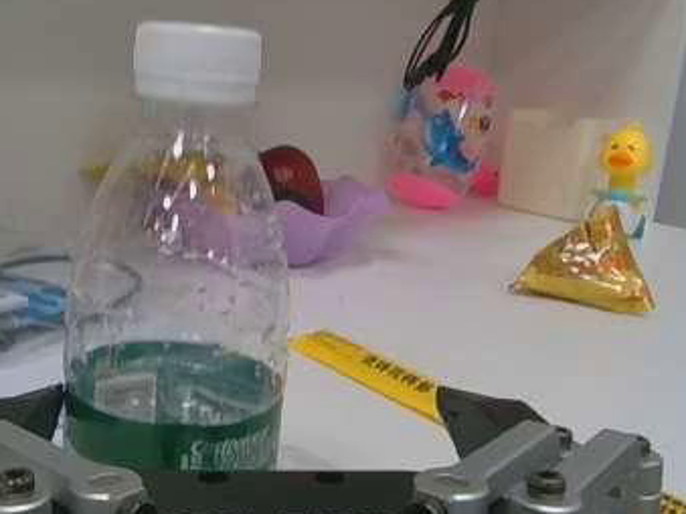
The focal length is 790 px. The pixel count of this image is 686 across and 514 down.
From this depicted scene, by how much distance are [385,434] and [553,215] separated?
0.659m

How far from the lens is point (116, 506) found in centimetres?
12.2

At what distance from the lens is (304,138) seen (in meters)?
0.877

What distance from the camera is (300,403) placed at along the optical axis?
0.407 m

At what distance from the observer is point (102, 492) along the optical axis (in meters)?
0.123

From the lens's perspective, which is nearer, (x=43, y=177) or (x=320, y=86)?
(x=43, y=177)

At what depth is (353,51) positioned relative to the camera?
0.904m

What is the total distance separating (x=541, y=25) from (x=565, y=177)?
23.2 centimetres

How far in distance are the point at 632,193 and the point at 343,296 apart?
1.440 feet

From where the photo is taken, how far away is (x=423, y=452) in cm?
37.4

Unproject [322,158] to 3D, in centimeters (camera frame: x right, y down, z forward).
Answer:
(-2.5, -11.2, 90.8)

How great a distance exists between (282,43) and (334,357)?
456 mm

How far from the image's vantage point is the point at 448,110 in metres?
0.936

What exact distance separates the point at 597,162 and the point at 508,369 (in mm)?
528

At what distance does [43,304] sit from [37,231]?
252 mm

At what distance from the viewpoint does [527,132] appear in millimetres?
1002

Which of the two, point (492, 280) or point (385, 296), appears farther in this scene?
point (492, 280)

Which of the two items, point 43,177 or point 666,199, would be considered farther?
point 666,199

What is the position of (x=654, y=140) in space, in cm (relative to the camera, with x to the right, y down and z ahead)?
(36.5, -14.0, 100.6)

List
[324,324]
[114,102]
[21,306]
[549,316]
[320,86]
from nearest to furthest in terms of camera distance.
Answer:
[21,306] < [324,324] < [549,316] < [114,102] < [320,86]

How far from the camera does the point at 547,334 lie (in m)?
0.562

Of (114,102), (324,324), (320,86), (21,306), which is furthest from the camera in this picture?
(320,86)

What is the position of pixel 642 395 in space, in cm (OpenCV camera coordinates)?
(16.3, 7.6, 47.3)
